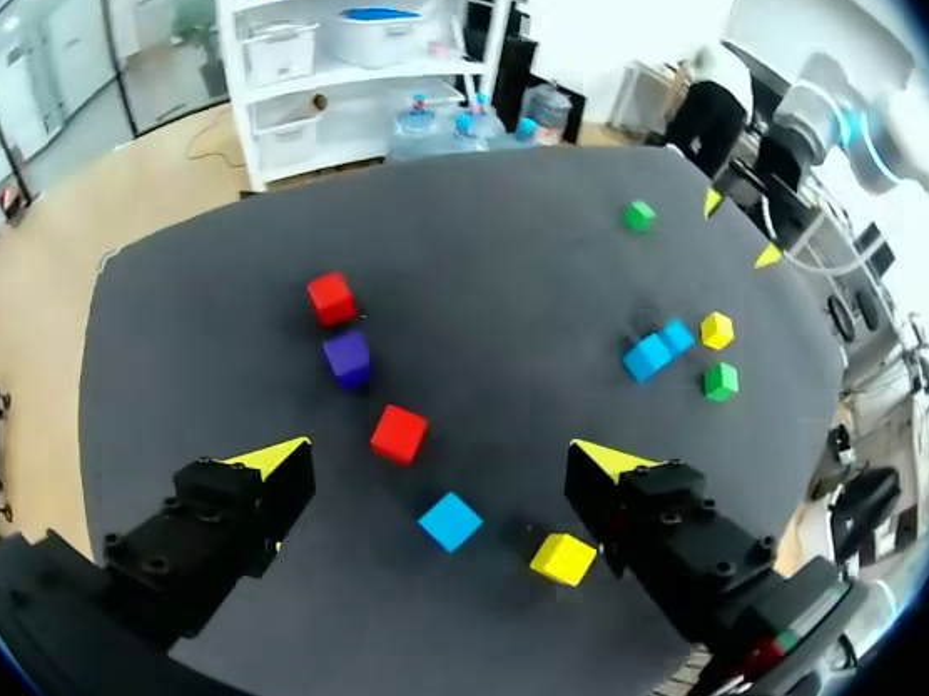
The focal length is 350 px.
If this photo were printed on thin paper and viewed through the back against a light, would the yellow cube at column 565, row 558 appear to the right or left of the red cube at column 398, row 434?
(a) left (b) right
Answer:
a
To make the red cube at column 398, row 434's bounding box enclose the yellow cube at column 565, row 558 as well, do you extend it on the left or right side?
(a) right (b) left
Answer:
a
